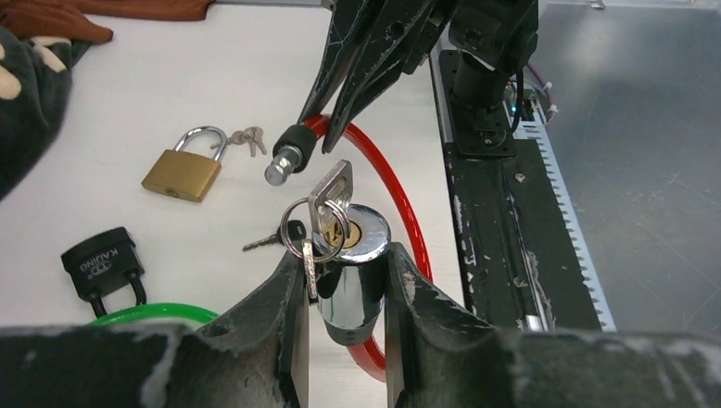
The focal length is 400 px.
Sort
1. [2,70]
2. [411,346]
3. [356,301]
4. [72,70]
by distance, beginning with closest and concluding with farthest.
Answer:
[411,346], [356,301], [2,70], [72,70]

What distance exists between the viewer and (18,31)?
0.501 m

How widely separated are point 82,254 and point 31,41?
34.9 centimetres

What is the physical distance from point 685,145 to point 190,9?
0.707 metres

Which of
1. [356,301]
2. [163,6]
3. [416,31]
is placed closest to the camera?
[356,301]

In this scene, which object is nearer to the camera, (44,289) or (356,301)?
(356,301)

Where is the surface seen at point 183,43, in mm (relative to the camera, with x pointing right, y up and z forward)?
(-256, 233, 571)

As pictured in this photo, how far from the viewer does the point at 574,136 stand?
1.615 ft

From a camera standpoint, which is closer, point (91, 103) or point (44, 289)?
point (44, 289)

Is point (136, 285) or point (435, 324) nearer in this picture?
point (435, 324)

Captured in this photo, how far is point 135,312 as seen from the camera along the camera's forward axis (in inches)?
12.93

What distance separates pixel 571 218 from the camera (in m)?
0.423

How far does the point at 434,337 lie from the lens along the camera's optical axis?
67 mm

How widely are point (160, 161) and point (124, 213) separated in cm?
6.5

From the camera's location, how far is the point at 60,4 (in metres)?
0.537

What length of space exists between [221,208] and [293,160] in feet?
0.873

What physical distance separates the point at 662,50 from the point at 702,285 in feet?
1.321

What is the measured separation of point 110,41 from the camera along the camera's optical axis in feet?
1.856

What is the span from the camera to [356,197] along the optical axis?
0.431 m

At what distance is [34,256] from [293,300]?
41.0 centimetres

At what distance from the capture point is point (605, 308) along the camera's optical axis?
368 mm

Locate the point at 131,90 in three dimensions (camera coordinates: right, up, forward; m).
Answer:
(-0.297, 0.147, 0.510)

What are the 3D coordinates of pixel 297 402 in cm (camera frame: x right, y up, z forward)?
(-1.4, -4.3, 8.7)
